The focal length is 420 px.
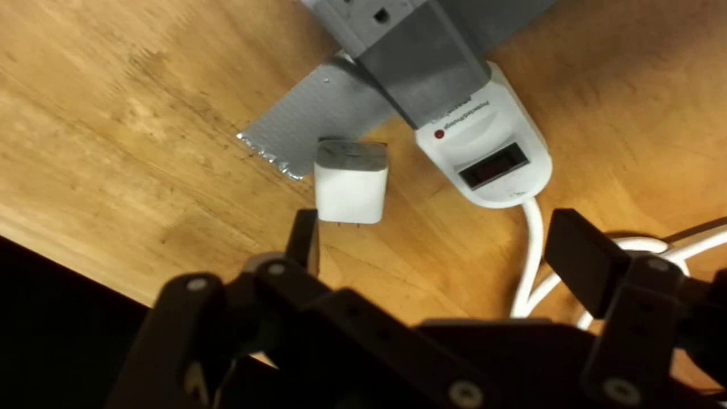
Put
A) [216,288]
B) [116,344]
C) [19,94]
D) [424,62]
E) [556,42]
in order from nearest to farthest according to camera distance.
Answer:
[216,288]
[424,62]
[556,42]
[19,94]
[116,344]

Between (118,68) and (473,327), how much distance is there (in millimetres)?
233

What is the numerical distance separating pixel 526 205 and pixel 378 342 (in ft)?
0.698

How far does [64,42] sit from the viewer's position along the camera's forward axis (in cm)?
21.9

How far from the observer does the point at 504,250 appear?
320 millimetres

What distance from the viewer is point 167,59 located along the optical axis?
22.5cm

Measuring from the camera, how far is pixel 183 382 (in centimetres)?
7.6

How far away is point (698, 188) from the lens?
0.270 m

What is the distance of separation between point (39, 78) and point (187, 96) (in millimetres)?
81

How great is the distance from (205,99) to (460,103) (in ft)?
0.472

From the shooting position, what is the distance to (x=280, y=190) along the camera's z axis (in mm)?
286

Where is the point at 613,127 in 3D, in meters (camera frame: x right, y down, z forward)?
(0.144, -0.046, 0.243)

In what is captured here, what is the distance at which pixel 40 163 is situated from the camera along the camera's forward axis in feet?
0.906

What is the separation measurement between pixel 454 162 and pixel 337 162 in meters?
0.065

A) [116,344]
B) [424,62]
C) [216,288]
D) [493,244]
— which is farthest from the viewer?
[116,344]

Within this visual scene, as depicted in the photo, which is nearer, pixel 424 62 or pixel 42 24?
pixel 424 62

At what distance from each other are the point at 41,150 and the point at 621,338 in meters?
0.326

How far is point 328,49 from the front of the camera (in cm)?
21.8

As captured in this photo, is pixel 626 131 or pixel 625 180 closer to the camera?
pixel 626 131

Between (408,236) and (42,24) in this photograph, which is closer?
(42,24)

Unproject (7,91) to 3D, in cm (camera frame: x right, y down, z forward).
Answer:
(-20.5, -6.6, 23.9)

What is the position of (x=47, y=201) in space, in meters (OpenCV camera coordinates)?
(-0.229, -0.003, 0.301)

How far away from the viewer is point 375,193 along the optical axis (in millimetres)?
246
